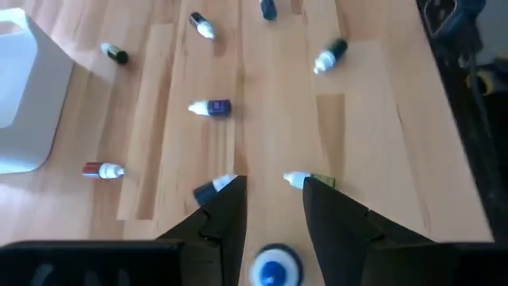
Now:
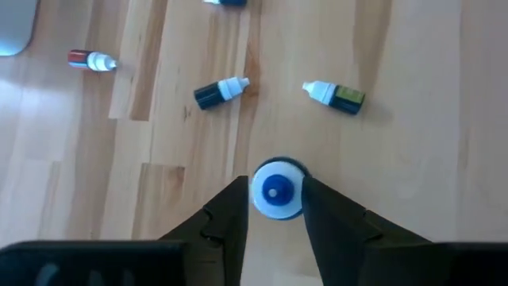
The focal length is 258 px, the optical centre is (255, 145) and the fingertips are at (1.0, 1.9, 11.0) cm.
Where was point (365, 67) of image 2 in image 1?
[333, 153]
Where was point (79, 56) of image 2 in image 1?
[92, 167]
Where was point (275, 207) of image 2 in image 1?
out of view
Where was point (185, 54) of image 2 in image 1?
[182, 157]
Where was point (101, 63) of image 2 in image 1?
[111, 172]
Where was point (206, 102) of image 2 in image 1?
[203, 199]
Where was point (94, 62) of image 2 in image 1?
[105, 172]
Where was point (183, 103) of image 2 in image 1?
[183, 200]
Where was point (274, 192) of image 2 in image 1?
[270, 280]
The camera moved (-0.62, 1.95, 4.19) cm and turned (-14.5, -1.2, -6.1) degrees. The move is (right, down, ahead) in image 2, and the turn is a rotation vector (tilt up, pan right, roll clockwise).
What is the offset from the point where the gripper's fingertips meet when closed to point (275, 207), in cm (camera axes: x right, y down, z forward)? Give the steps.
Match in image 1: out of view, so can't triangulate
Depth ≈ 11.2 cm
Right of the camera = (x − centre x) × depth ÷ focal length = (275 − 255) × 11.2 ÷ 258 = 0.9 cm
Down from the camera = (y − centre y) × depth ÷ focal length = (207 − 145) × 11.2 ÷ 258 = 2.7 cm
From the fingertips = (right, down, depth) − fingertips = (0.9, 2.7, 11.2) − (1.0, 1.9, 11.0) = (-0.1, 0.8, 0.2) cm
Between the fingers? yes
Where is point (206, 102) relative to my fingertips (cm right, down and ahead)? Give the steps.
Match in image 1: (203, 199)
Lens distortion: small
Without the rotation = (203, 199) rotated by (14.5, 1.2, 6.1) degrees = (208, 128)
Disparity in y = 128 − 102 = 26 px
Pixels from centre = 128 − 145 = -17 px
Depth = (focal length × move down − pixels from centre × move ahead) ÷ disparity = (258 × 1.95 − (-17) × 4.19) ÷ 26 = (503.1 − (-71.23)) ÷ 26 = 574.33 ÷ 26 = 22.1 cm
Right of the camera = (x − centre x) × depth ÷ focal length = (206 − 255) × 22.1 ÷ 258 = -4.2 cm
Down from the camera = (y − centre y) × depth ÷ focal length = (102 − 145) × 22.1 ÷ 258 = -3.7 cm
From the fingertips = (right, down, depth) − fingertips = (-4.2, -3.7, 22.1) − (1.0, 1.9, 11.0) = (-5.2, -5.6, 11.1) cm
Between the fingers? no
